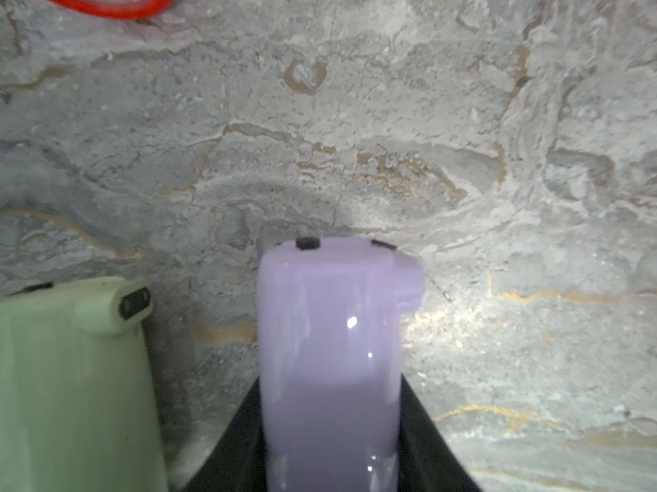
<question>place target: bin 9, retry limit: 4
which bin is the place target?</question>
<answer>The place target is bin 9.</answer>
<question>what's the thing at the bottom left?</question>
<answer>pale green plastic object, rounded corners</answer>
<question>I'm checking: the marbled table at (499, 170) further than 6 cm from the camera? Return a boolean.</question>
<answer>true</answer>
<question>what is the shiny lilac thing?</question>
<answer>It looks like a smooth, glossy plastic container or device, but I can't tell exactly which.</answer>
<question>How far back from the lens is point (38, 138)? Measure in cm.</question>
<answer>About 9.7 cm from the camera.</answer>
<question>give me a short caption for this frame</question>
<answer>Gripper over pastel objects on marbled surface</answer>
